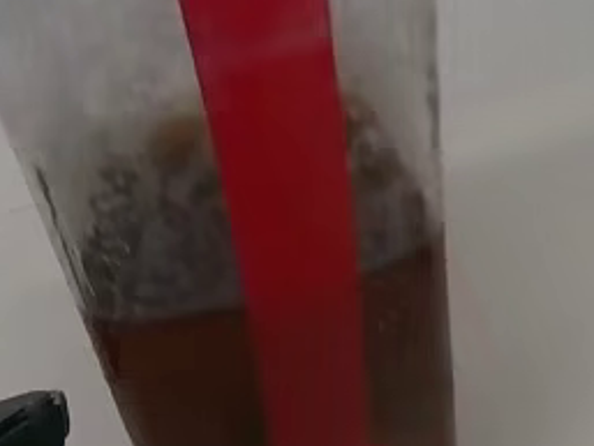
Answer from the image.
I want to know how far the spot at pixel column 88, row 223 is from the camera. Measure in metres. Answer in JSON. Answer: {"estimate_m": 0.107}
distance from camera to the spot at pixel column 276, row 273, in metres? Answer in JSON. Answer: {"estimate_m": 0.107}
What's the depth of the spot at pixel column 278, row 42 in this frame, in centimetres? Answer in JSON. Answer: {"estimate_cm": 9.5}
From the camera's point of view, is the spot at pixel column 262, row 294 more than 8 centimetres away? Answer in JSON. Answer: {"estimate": true}
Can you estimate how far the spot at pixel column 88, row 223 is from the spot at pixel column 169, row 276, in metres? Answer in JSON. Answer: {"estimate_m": 0.011}
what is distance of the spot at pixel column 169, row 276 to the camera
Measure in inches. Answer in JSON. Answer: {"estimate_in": 4.2}
